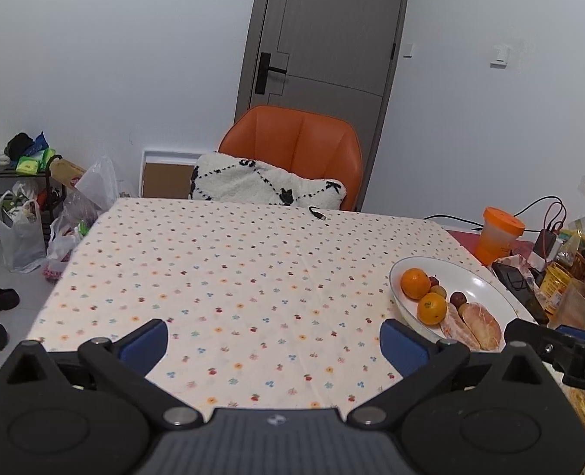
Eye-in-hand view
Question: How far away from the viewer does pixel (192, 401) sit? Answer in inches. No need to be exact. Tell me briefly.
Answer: Seen from the camera, pixel (192, 401) lies at a depth of 9 in.

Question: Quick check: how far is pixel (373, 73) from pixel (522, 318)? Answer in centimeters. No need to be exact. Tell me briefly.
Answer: The estimated distance from pixel (522, 318) to pixel (373, 73) is 170 cm.

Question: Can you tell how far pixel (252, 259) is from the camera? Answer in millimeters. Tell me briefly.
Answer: The estimated depth of pixel (252, 259) from the camera is 451 mm.

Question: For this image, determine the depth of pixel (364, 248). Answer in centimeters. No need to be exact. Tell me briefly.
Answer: In camera coordinates, pixel (364, 248) has a depth of 55 cm.

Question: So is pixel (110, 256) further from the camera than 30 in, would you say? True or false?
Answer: False.

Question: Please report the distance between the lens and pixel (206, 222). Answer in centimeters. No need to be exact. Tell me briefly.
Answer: From the viewpoint of this photo, pixel (206, 222) is 52 cm away.

